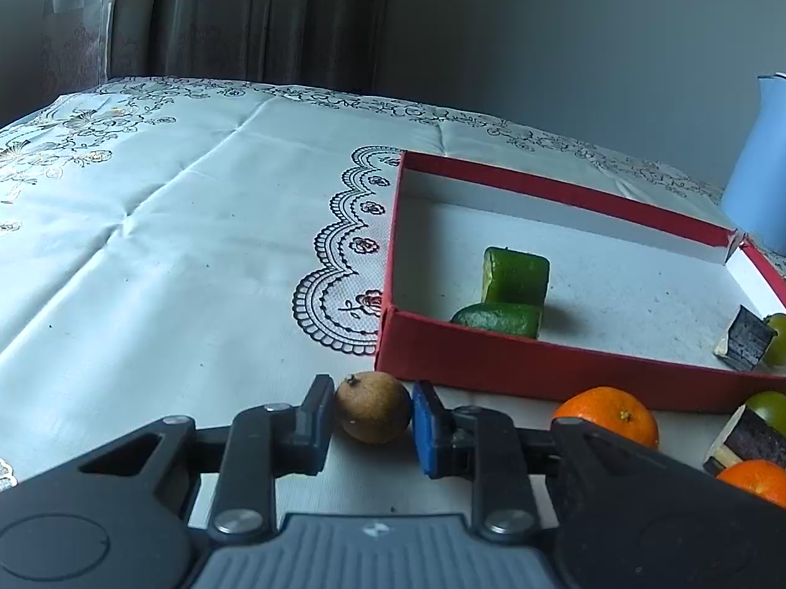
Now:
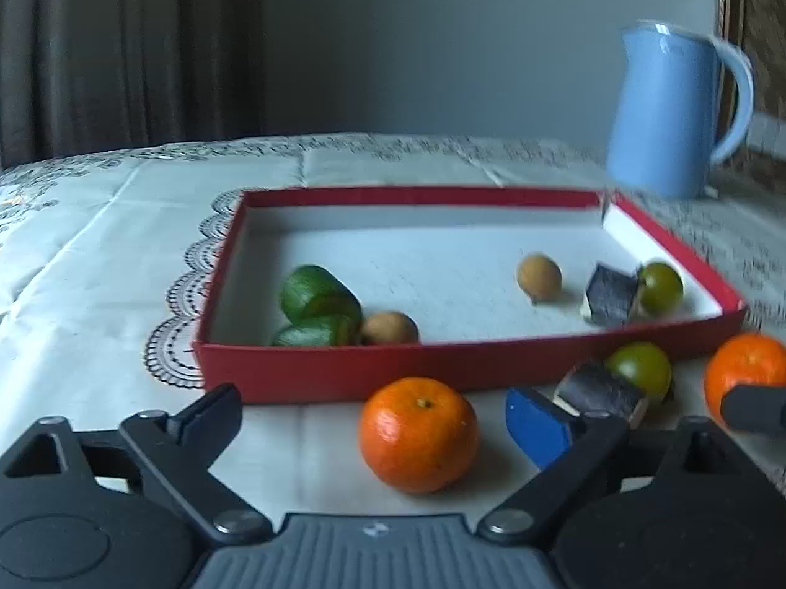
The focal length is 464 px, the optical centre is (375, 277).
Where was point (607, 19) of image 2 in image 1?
[732, 56]
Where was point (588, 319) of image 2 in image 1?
[721, 357]
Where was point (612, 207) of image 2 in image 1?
[737, 250]
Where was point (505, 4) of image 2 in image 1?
[636, 19]
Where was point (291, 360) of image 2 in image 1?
[485, 345]
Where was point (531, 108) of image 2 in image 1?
[644, 127]
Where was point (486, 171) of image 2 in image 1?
[617, 183]
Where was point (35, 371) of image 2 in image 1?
[155, 300]
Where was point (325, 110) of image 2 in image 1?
[440, 85]
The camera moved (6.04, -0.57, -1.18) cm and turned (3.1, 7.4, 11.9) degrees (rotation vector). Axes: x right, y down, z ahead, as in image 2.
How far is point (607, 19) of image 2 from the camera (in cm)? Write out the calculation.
Same point in image 1: (732, 56)
Lens distortion: too large to triangulate
Depth by eye ~ 97.0 cm
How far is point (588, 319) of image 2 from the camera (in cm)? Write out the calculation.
Same point in image 1: (721, 357)
Lens distortion: too large to triangulate
Depth by eye ~ 25.9 cm
